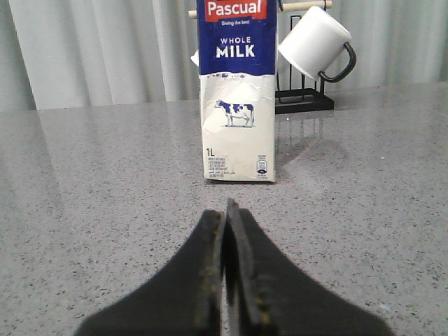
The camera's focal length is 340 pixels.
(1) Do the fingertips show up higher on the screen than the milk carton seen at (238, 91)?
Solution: No.
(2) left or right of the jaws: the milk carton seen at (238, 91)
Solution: Hmm, right.
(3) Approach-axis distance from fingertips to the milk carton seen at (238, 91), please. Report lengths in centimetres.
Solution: Approximately 22.6 centimetres.
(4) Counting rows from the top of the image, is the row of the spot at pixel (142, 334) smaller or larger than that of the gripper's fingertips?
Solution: The row number is larger for the spot at pixel (142, 334).
